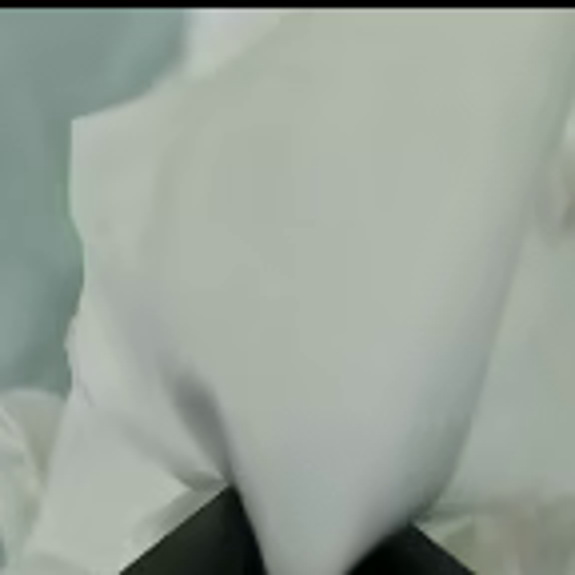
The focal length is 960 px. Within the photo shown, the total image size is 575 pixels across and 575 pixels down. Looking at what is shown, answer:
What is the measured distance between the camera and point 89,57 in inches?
12.38

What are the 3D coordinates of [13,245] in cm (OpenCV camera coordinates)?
(-9.4, -1.4, 33.4)

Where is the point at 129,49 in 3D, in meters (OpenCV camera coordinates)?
(-0.050, -0.075, 0.311)

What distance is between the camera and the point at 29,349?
337 millimetres

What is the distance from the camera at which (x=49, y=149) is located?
1.068 ft

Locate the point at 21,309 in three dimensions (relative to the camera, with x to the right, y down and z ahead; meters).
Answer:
(-0.092, 0.008, 0.337)

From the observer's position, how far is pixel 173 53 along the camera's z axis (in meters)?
0.312

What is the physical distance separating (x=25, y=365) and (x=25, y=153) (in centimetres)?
7.3

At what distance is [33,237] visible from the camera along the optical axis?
332mm

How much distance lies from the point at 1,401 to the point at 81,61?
4.66 inches

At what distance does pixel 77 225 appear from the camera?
1.045ft

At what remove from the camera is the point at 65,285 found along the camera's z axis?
13.03 inches

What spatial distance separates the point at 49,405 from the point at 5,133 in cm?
9.3

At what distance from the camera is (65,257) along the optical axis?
1.082 ft

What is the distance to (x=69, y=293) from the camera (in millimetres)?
331
